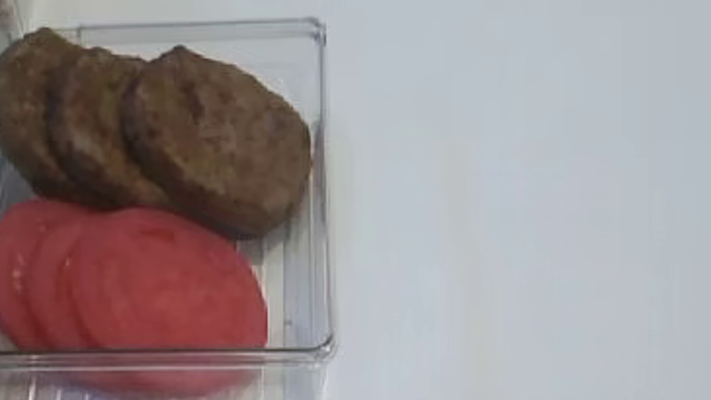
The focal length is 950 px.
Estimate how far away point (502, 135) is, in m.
0.449
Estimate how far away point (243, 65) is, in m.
0.490
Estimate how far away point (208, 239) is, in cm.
38.8
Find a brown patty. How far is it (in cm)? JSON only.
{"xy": [217, 139], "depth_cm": 40.0}
